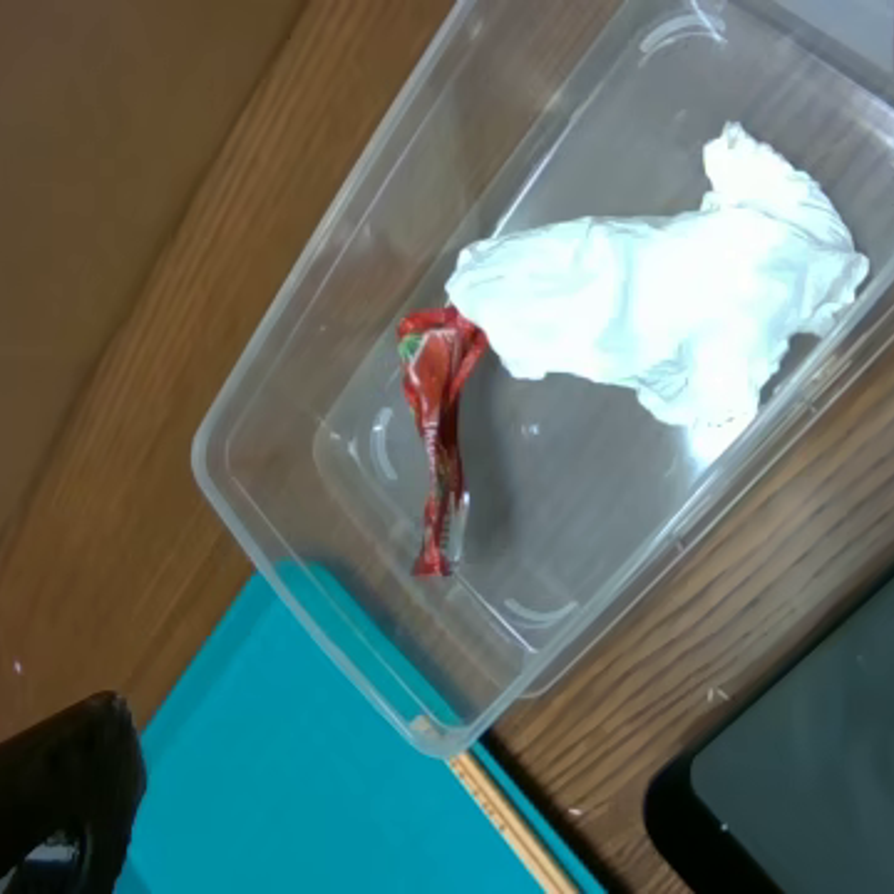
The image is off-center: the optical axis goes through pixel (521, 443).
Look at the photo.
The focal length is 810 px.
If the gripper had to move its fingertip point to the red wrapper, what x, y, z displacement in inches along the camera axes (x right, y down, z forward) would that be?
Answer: [-1.5, -3.3, 11.9]
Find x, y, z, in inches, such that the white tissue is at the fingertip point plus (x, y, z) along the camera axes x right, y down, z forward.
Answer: [2.3, -3.6, 9.5]
